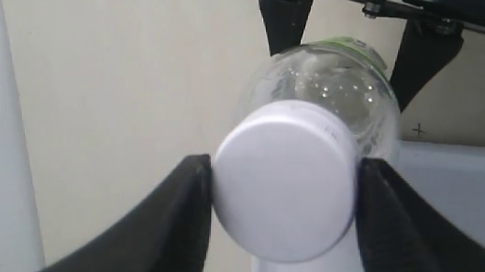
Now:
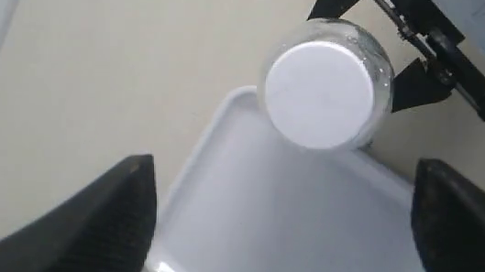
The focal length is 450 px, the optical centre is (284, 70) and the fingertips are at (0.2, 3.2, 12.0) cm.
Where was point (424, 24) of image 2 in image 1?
out of view
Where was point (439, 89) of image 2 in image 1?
[446, 43]
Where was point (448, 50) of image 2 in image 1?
out of view
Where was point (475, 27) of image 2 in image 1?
out of view
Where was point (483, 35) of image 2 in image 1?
out of view
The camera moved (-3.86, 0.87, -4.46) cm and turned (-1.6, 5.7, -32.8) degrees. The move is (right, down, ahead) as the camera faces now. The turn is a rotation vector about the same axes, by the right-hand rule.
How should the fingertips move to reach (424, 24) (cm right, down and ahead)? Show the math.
Same point in image 1: out of view, so can't triangulate
Depth by eye ≈ 26.0 cm
Right of the camera = (x − centre x) × depth ÷ focal length = (424 − 284) × 26.0 ÷ 450 = 8.1 cm
Down from the camera = (y − centre y) × depth ÷ focal length = (24 − 70) × 26.0 ÷ 450 = -2.7 cm
From the fingertips = (right, down, depth) − fingertips = (8.1, -2.7, 26.0) − (0.2, 3.2, 12.0) = (7.9, -5.9, 14.0) cm
Between the fingers? no
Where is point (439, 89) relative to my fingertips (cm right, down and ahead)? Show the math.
Same point in image 1: (446, 43)
Lens distortion: small
Without the rotation = (446, 43) rotated by (1.6, -5.7, 32.8) degrees = (392, 109)
Parallax in x = 392 − 439 = -47 px
Pixels from centre = 392 − 284 = 108 px
Depth = (focal length × move right − pixels from centre × move ahead) ÷ parallax = (450 × (-3.86) − 108 × (-4.46)) ÷ (-47) = (-1737 − (-481.68)) ÷ (-47) = -1255.32 ÷ (-47) = 26.7 cm
Right of the camera = (x − centre x) × depth ÷ focal length = (439 − 284) × 26.7 ÷ 450 = 9.2 cm
Down from the camera = (y − centre y) × depth ÷ focal length = (89 − 70) × 26.7 ÷ 450 = 1.1 cm
From the fingertips = (right, down, depth) − fingertips = (9.2, 1.1, 26.7) − (0.2, 3.2, 12.0) = (9.0, -2.1, 14.7) cm
Between the fingers? no
